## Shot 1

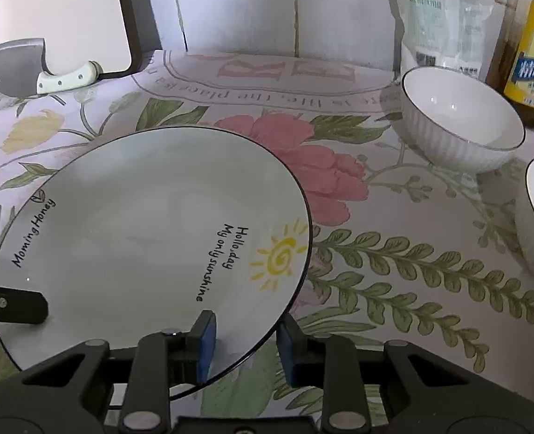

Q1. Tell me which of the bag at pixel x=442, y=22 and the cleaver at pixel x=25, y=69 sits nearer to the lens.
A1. the bag

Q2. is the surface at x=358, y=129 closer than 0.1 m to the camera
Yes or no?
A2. no

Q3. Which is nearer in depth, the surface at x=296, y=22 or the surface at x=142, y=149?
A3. the surface at x=142, y=149

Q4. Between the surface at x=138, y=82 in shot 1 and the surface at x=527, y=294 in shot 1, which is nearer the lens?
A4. the surface at x=527, y=294 in shot 1

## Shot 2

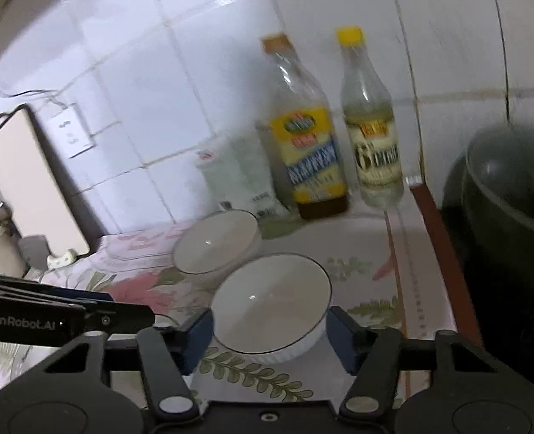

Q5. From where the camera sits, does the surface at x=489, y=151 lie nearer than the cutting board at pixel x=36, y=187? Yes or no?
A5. yes

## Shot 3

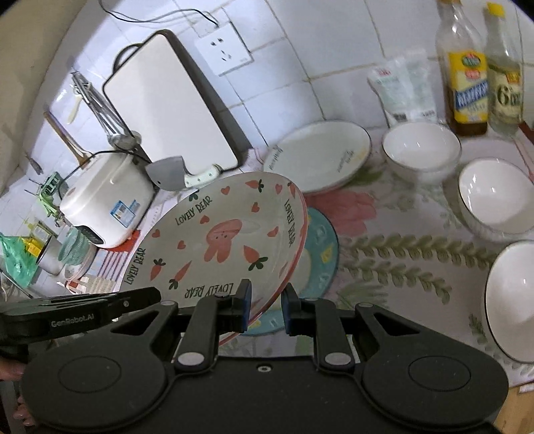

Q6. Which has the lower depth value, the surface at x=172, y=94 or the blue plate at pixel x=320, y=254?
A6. the blue plate at pixel x=320, y=254

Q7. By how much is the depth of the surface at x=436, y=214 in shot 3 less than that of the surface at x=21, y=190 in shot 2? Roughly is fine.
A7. 0.31 m

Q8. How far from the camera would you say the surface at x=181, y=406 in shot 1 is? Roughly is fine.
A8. 0.18 m

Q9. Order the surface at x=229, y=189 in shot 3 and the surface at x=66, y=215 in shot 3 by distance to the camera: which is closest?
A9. the surface at x=229, y=189 in shot 3

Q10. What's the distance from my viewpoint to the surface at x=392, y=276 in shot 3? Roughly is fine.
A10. 0.26 m

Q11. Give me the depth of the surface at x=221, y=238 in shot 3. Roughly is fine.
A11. 0.22 m

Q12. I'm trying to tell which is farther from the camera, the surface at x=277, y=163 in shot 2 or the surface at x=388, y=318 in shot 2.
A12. the surface at x=277, y=163 in shot 2

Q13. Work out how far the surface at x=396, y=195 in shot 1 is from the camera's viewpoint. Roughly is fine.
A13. 0.27 m

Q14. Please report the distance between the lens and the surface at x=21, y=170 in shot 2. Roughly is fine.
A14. 0.55 m

